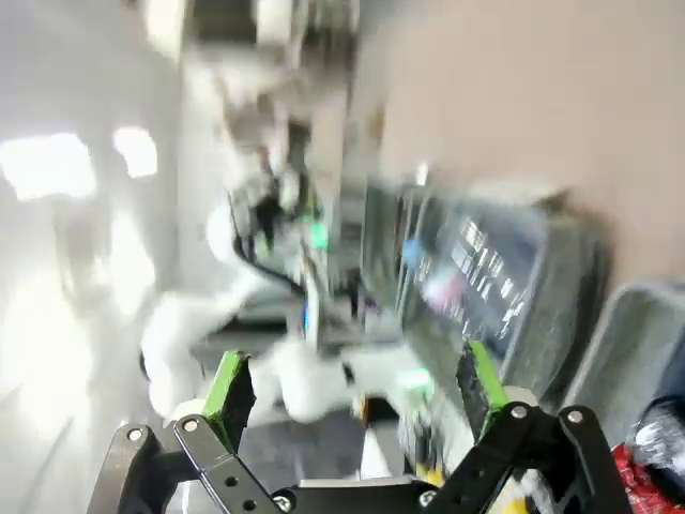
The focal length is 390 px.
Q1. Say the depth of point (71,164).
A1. 291.2 cm

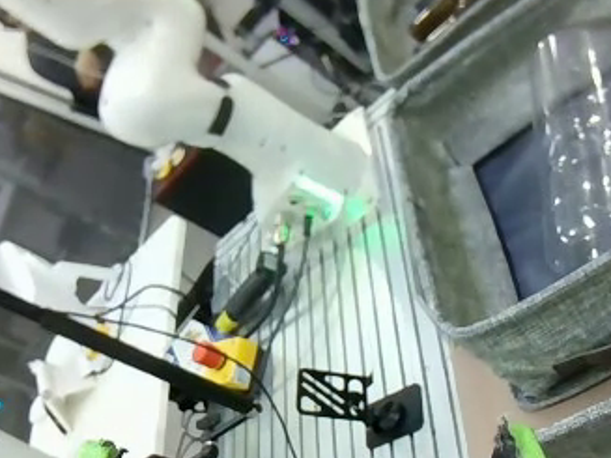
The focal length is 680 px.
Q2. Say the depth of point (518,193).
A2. 56.6 cm

